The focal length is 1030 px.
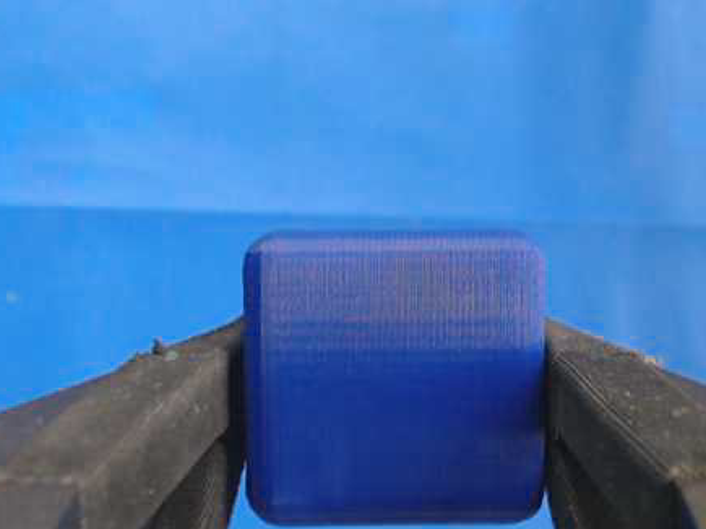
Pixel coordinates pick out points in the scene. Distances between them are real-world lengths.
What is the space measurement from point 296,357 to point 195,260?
29.6 cm

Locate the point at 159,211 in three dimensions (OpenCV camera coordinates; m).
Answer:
(-0.081, -0.022, 0.437)

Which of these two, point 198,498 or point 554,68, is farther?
point 554,68

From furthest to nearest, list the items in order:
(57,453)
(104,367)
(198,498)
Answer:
(104,367) → (198,498) → (57,453)

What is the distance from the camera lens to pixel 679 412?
110 millimetres

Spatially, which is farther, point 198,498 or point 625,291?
point 625,291

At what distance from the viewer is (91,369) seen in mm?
424

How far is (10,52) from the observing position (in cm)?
45.0

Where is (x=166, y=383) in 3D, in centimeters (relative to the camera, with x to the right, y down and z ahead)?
(-2.3, 1.5, 12.6)

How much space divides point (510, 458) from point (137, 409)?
5.5 centimetres

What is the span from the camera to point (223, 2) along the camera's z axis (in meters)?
0.455

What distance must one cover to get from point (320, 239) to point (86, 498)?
0.059m

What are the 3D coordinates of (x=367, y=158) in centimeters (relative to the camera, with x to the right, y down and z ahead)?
(0.6, -4.5, 44.4)

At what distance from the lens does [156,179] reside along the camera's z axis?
0.440 metres

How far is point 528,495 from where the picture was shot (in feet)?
0.470

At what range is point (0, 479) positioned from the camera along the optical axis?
0.095 meters

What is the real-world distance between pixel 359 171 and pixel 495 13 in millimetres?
94

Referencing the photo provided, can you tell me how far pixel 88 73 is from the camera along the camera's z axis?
17.64 inches

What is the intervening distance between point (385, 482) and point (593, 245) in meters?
0.313

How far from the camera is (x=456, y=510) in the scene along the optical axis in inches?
5.65

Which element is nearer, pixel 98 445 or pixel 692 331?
pixel 98 445

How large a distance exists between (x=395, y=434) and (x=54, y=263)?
1.041 ft

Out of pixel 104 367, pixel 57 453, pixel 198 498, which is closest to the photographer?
pixel 57 453
